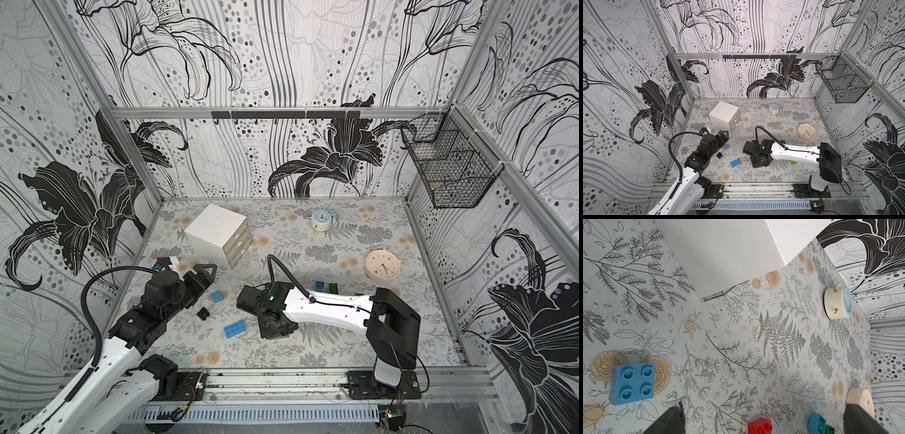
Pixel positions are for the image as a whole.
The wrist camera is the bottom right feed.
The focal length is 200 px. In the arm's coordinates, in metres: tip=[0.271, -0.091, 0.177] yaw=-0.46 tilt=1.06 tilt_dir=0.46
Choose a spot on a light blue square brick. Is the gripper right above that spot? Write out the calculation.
Light blue square brick: pixel (633, 383)
Where the gripper would land: (648, 390)
Offset right in the image ~ -0.014 m
Offset up in the image ~ 0.006 m
Image right, in the arm's axes = (cos(yaw), sin(yaw)) = (cos(-0.46), sin(-0.46)) = (0.896, -0.444)
Image up, in the arm's axes = (-sin(yaw), cos(yaw)) = (0.444, 0.896)
Move = offset right * image right + offset up * image up = -0.014 * (0.896, -0.444) + 0.006 * (0.444, 0.896) = (-0.010, 0.012) m
Goal = tip + move = (0.271, -0.091) + (-0.010, 0.012) = (0.261, -0.079) m
Length of the move = sqrt((-0.010)**2 + 0.012**2) = 0.016 m
Lined up (within 0.02 m)? 0.016 < 0.02, so yes
